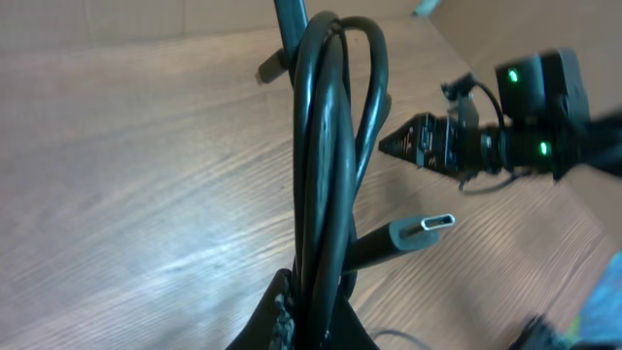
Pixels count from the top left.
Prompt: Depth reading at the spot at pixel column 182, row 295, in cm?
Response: 38

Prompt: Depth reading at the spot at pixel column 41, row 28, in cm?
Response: 44

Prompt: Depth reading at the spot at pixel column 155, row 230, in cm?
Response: 40

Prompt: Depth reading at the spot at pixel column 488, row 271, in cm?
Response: 58

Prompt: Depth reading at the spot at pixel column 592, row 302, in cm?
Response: 64

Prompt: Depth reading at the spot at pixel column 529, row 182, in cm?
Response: 76

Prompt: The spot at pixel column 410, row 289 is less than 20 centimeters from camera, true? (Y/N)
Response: N.

